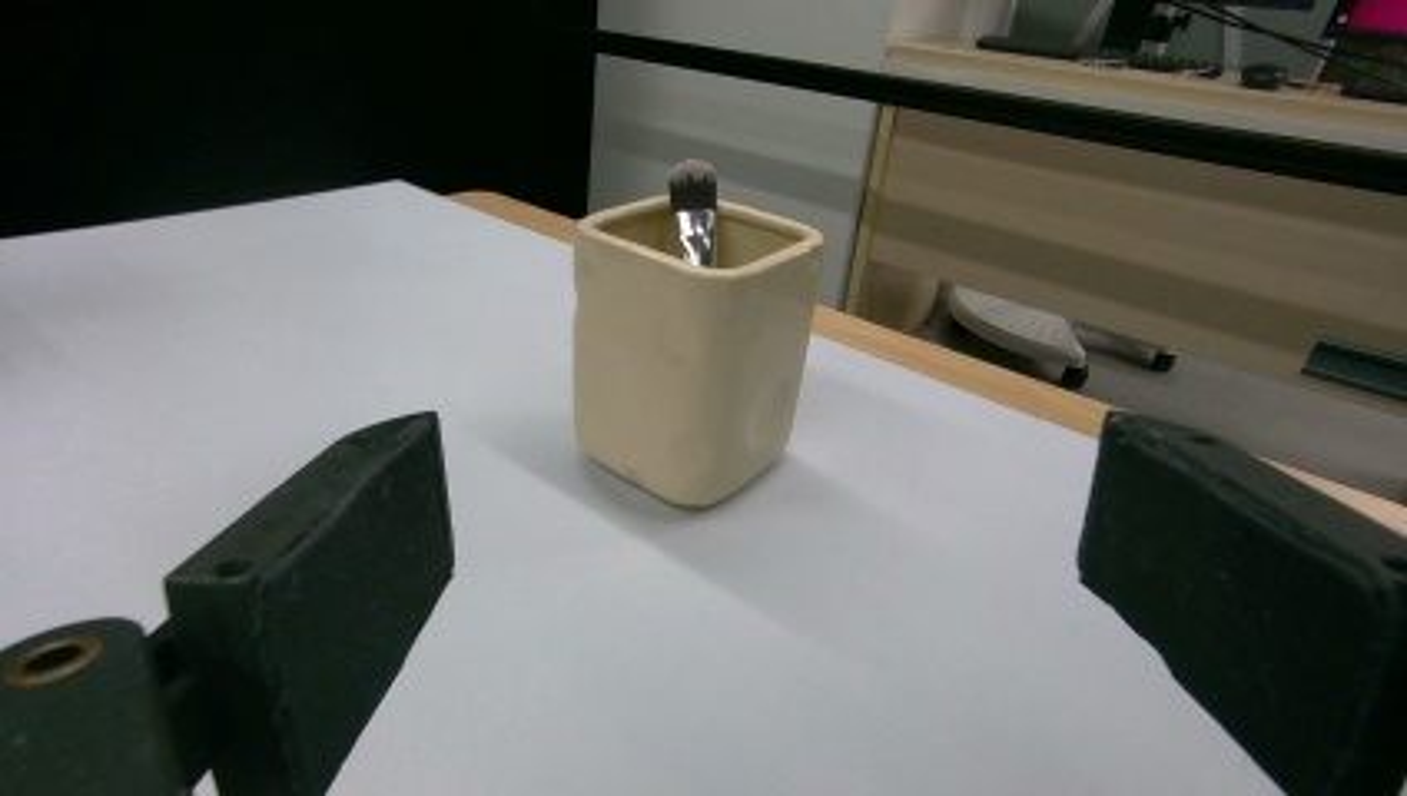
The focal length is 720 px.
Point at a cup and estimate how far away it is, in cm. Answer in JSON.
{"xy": [691, 333], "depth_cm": 25.1}
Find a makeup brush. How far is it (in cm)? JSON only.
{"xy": [691, 174], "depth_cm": 30.9}
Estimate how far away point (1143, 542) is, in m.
0.08
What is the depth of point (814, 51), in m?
1.42
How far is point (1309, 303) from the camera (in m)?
1.13
